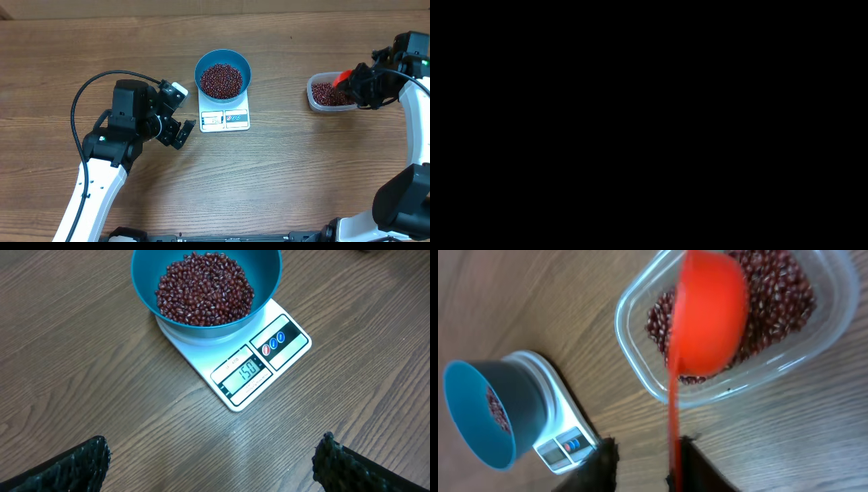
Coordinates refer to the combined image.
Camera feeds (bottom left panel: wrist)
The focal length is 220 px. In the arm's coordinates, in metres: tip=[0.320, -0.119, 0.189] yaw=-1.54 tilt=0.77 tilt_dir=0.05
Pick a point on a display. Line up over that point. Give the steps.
Display: at (242, 371)
Going straight down, the gripper lands at: (217, 445)
Error right in the image ≈ 0.032 m
Error up in the image ≈ 0.094 m
Image right, in the arm's axes = (cos(yaw), sin(yaw)) = (cos(-1.54), sin(-1.54)) = (0.031, -1.000)
Image up, in the arm's axes = (-sin(yaw), cos(yaw)) = (1.000, 0.031)
Move = error right * image right + error up * image up = 0.032 * (0.031, -1.000) + 0.094 * (1.000, 0.031) = (0.095, -0.029) m
Target = tip + move = (0.320, -0.119) + (0.095, -0.029) = (0.415, -0.148) m
Distance to move = sqrt(0.095^2 + (-0.029)^2) = 0.099 m
Lined up already (within 0.02 m)? 0.099 >= 0.02, so no
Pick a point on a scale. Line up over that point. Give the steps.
Scale: at (262, 364)
Going straight down, the gripper lands at: (217, 445)
Error right in the image ≈ 0.059 m
Error up in the image ≈ 0.104 m
Image right, in the arm's axes = (cos(yaw), sin(yaw)) = (cos(-1.54), sin(-1.54)) = (0.031, -1.000)
Image up, in the arm's axes = (-sin(yaw), cos(yaw)) = (1.000, 0.031)
Move = error right * image right + error up * image up = 0.059 * (0.031, -1.000) + 0.104 * (1.000, 0.031) = (0.106, -0.056) m
Target = tip + move = (0.320, -0.119) + (0.106, -0.056) = (0.426, -0.175) m
Distance to move = sqrt(0.106^2 + (-0.056)^2) = 0.120 m
Lined up already (within 0.02 m)? 0.120 >= 0.02, so no
